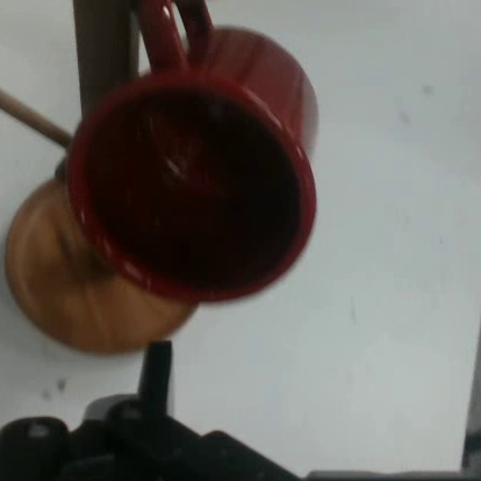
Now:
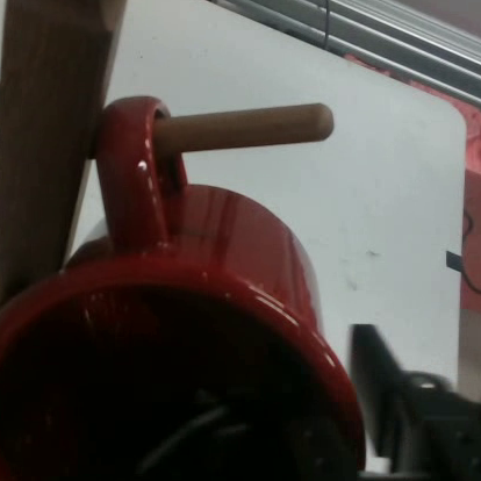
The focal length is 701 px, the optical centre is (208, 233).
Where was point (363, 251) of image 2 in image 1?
[418, 87]
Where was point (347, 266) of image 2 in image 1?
[402, 101]
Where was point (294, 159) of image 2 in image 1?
[355, 5]
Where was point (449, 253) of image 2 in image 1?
out of view
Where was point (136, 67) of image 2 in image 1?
out of view
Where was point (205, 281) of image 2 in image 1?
[204, 85]
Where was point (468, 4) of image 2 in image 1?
out of view
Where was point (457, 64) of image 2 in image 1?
out of view
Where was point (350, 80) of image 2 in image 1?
out of view
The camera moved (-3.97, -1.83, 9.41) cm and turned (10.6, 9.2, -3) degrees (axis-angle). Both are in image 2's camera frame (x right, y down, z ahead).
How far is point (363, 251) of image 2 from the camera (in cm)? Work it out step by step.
In image 1: (418, 87)
Lens distortion: small
Without the rotation = (418, 87) rotated by (-10.6, -9.2, 3) degrees = (301, 229)
Shift in x = 301 − 363 = -62 px
Pixels from centre = 301 − 208 = 93 px
Depth = (focal length × move right − pixels from centre × move ahead) ÷ shift = (701 × (-3.97) − 93 × 9.41) ÷ (-62) = (-2782.97 − 875.13) ÷ (-62) = -3658.1 ÷ (-62) = 59.0 cm
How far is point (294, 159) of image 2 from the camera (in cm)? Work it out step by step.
In image 1: (355, 5)
Lens distortion: small
Without the rotation = (355, 5) rotated by (-10.6, -9.2, 3) degrees = (244, 150)
Shift in x = 244 − 294 = -50 px
Pixels from centre = 244 − 208 = 36 px
Depth = (focal length × move right − pixels from centre × move ahead) ÷ shift = (701 × (-3.97) − 36 × 9.41) ÷ (-50) = (-2782.97 − 338.76) ÷ (-50) = -3121.73 ÷ (-50) = 62.4 cm
